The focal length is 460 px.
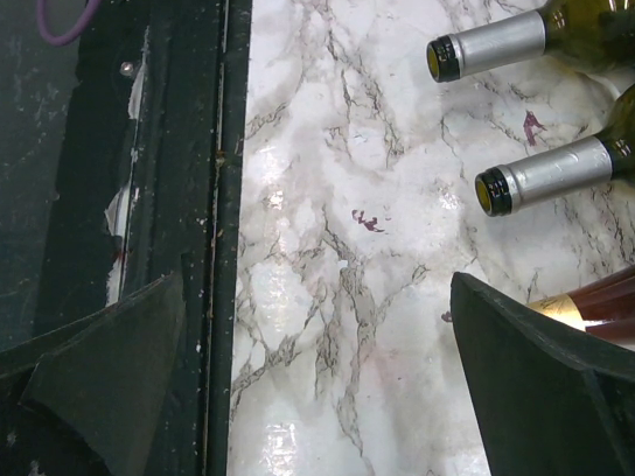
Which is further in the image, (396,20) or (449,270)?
(396,20)

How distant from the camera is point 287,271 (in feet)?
1.020

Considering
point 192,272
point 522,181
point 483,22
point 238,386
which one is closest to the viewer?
point 522,181

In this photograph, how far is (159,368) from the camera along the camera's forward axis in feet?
0.430

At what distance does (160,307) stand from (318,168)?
214mm

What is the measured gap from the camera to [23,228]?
0.350 m

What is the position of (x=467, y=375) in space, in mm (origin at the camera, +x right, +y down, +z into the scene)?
(42, 39, 129)

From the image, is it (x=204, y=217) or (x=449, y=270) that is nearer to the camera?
(x=449, y=270)

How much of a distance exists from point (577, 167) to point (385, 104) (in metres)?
0.143

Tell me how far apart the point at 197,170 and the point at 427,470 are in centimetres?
25.4

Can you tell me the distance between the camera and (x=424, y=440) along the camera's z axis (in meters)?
0.268

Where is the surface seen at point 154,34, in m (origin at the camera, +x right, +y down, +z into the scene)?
(-0.139, -0.173, 0.387)

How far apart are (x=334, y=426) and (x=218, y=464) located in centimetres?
7.5

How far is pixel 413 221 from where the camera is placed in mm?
307

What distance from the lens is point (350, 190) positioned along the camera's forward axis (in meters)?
0.321

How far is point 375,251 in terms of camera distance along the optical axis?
0.305 m

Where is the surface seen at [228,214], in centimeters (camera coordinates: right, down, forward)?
(-6.4, -1.7, 33.2)

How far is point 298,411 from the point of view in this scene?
0.284m

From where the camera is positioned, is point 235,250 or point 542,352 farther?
point 235,250

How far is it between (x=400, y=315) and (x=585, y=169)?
0.136 m

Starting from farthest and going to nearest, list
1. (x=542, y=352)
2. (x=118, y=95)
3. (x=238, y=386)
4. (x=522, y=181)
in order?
(x=118, y=95), (x=238, y=386), (x=522, y=181), (x=542, y=352)

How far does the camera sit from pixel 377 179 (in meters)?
0.320

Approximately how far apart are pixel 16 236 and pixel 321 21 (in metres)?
0.290
